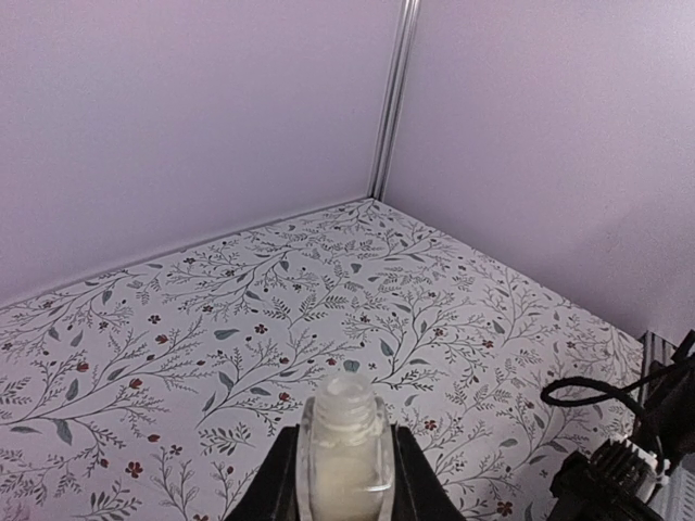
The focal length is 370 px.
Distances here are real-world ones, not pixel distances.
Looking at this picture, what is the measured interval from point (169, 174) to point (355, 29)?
47.0 centimetres

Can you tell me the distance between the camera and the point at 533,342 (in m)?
0.507

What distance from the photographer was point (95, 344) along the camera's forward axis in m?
0.372

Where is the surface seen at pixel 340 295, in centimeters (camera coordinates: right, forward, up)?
(-0.5, 54.4, -5.9)

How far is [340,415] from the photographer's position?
74 mm

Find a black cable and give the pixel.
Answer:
(592,396)

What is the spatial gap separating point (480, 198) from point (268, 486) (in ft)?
2.606

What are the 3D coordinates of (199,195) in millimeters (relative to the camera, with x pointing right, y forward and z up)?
(-247, 595, 102)

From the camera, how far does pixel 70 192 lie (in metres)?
0.423

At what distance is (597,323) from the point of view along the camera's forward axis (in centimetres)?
57.1

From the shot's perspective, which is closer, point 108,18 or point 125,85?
point 108,18

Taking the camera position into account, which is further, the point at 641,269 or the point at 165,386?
the point at 641,269

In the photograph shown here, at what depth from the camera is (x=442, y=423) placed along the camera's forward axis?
367 mm

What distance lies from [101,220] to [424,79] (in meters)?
0.722

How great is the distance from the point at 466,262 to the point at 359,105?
16.19 inches

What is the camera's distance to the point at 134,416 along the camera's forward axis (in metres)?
0.308

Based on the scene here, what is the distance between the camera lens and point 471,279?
0.644m

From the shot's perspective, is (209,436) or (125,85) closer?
(209,436)
